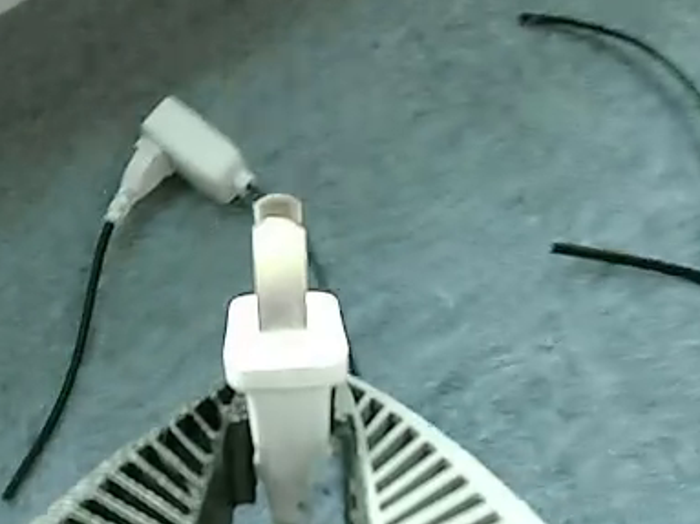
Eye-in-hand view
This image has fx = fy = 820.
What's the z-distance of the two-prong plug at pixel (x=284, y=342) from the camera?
Estimated at 11.1 centimetres.
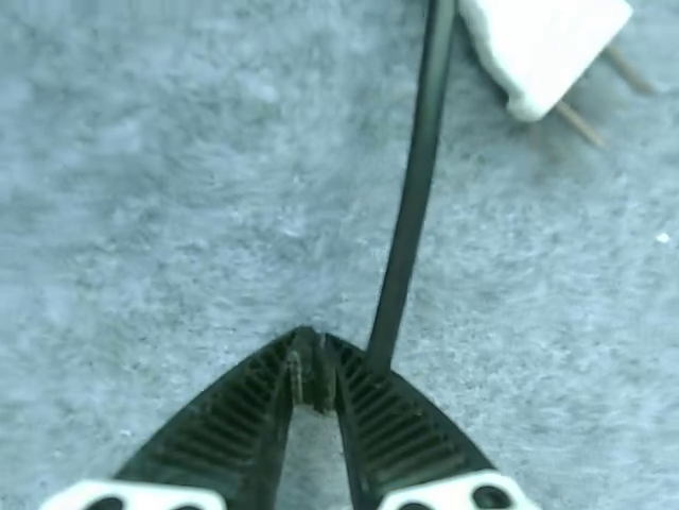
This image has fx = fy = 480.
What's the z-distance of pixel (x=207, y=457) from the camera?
Estimated at 8.1 centimetres.
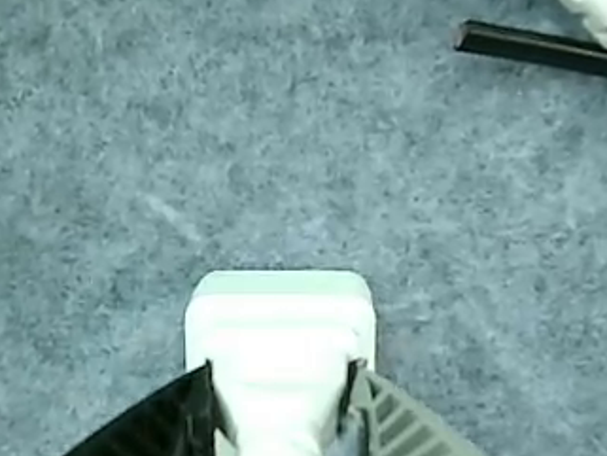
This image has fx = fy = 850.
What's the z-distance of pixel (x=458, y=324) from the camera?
Estimated at 12.6 centimetres.
